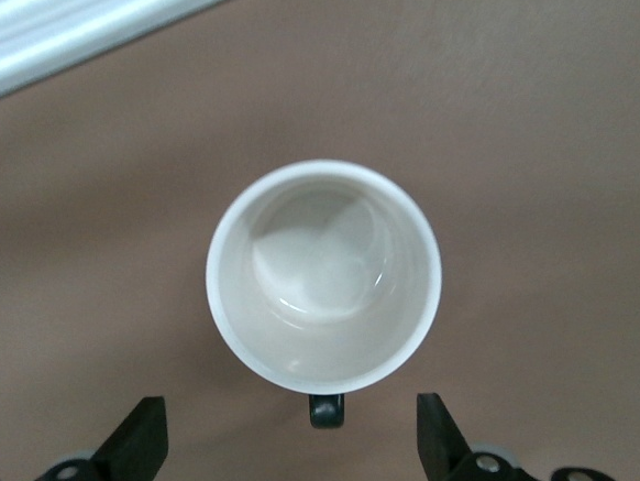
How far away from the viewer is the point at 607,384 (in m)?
0.26

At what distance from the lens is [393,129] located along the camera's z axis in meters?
0.25

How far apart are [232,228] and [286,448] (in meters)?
0.15

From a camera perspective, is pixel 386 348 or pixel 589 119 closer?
pixel 386 348

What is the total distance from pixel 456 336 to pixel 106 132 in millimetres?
243

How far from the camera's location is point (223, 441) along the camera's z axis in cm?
26.8

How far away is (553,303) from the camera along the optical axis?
0.26m

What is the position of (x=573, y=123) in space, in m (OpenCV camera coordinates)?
(0.147, -0.067, 0.245)

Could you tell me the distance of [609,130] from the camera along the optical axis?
24.5cm

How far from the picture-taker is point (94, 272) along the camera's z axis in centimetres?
26.0

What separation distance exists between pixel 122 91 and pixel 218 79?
57mm

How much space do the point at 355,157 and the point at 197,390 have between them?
17.3 cm

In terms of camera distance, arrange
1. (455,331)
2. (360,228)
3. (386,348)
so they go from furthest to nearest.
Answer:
1. (455,331)
2. (360,228)
3. (386,348)

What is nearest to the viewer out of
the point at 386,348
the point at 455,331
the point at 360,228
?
the point at 386,348

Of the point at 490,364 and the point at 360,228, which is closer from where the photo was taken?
the point at 360,228

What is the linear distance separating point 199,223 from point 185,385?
102 millimetres

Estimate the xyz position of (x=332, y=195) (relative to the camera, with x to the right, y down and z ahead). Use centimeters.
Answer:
(0.7, -2.5, 23.5)

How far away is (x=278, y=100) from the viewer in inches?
9.73

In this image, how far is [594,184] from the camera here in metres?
0.25

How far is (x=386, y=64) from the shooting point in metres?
0.24

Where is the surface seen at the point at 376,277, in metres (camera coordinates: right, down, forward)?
(0.031, 0.021, 0.237)

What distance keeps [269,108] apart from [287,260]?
3.50 inches

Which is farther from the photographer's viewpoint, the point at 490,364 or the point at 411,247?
the point at 490,364
